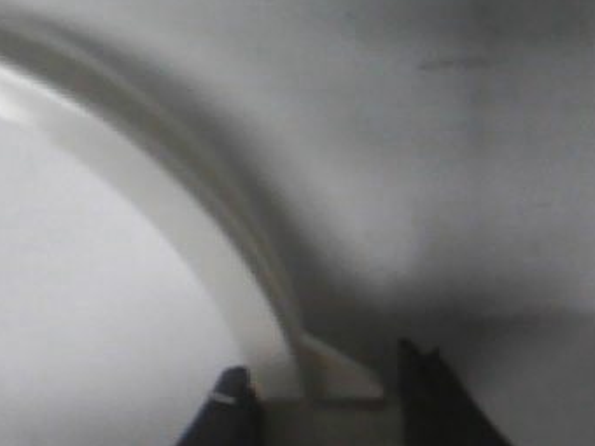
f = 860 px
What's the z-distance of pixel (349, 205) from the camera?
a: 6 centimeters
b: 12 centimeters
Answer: b
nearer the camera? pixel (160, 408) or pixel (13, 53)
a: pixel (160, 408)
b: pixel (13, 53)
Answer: b
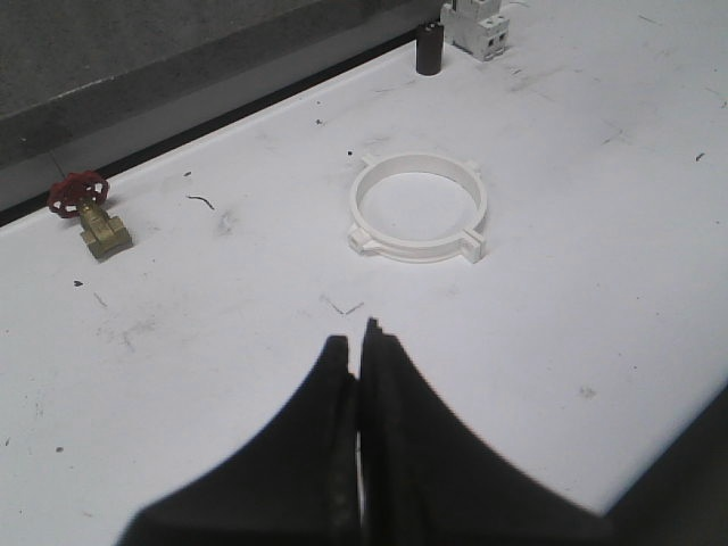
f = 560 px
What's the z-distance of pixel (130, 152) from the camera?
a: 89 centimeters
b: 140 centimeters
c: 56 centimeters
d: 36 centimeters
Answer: c
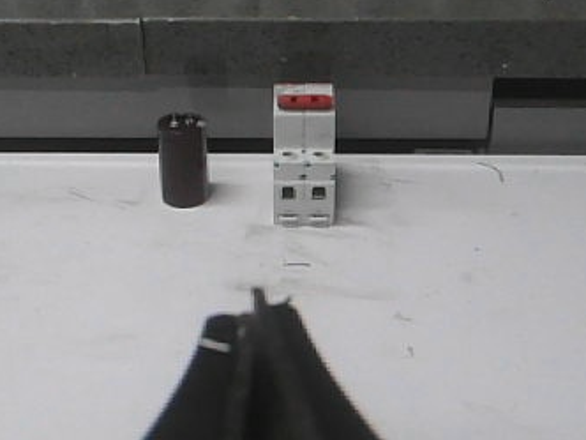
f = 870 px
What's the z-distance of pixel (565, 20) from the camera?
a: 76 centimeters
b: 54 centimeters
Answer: b
